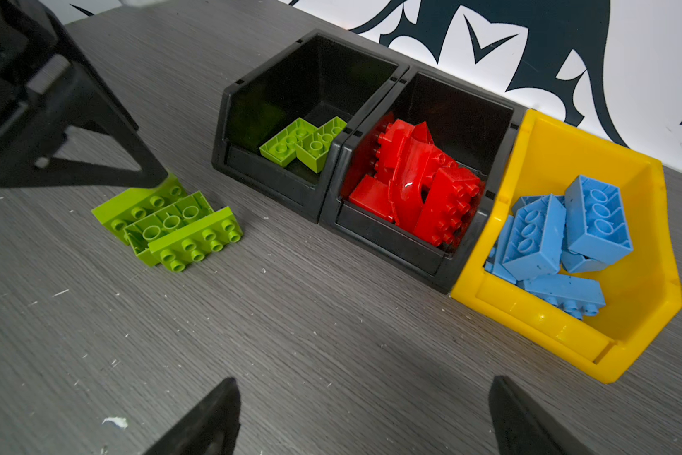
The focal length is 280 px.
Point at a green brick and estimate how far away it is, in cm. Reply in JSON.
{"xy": [135, 203], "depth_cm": 23.0}
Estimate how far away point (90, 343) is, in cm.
20.5
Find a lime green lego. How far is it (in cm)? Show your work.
Location: (185, 246)
Edge pixels: (188, 225), (203, 258)
Size in the image = √((203 − 188)² + (258 − 225)²) = 36 px
Actual size ≈ 3.0 cm
Distance = focal length × actual size ÷ size in the image = 280 × 3.0 ÷ 36 = 23.3 cm
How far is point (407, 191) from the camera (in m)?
0.237
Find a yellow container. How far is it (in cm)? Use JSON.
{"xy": [601, 343], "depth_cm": 18.5}
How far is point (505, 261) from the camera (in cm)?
20.9
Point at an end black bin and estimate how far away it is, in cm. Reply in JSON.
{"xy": [325, 79], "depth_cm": 34.6}
